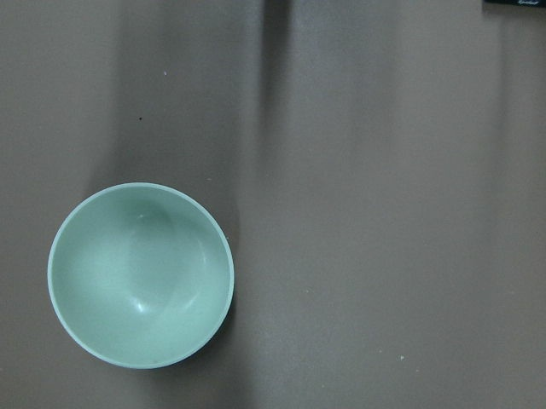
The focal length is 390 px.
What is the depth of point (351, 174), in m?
0.336
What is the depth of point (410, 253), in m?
0.339
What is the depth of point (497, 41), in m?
0.330
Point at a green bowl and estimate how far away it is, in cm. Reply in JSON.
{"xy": [141, 263], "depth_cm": 33.9}
